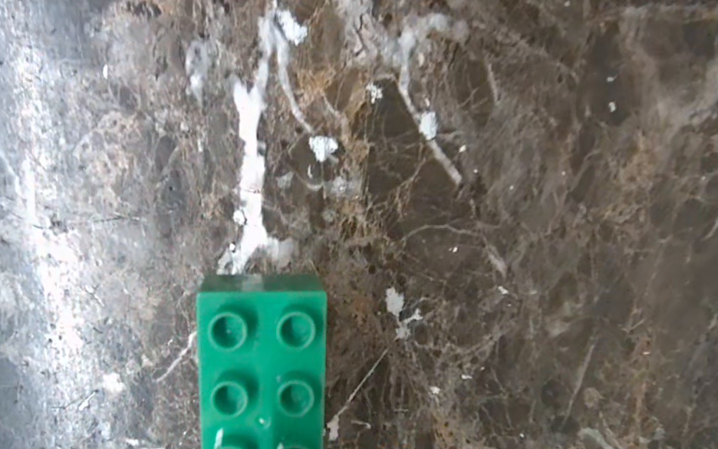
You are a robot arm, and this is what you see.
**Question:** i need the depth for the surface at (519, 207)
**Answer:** 8.4in

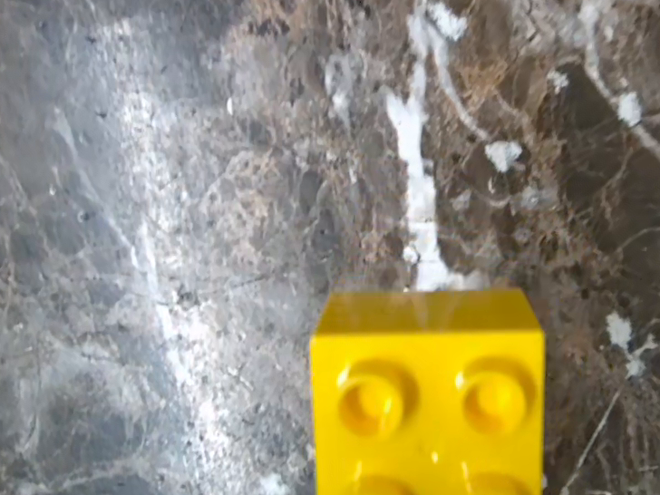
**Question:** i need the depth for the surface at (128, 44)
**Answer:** 7.1in

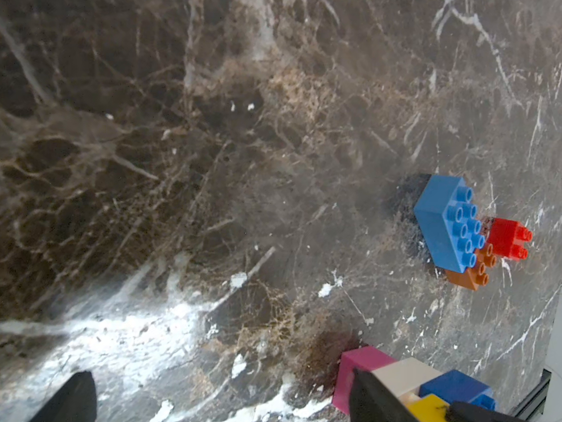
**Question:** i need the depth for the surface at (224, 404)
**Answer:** 6.1in

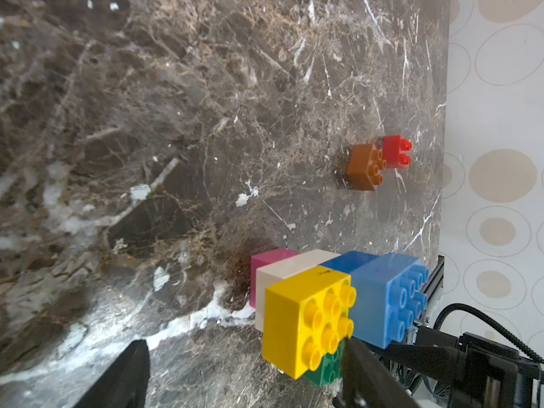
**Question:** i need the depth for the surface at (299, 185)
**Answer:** 8.3in

